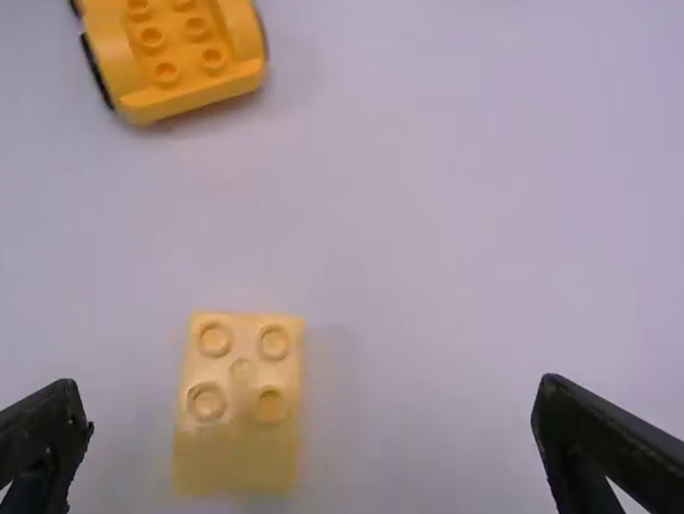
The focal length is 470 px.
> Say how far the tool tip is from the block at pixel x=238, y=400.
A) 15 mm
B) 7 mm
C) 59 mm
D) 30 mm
D
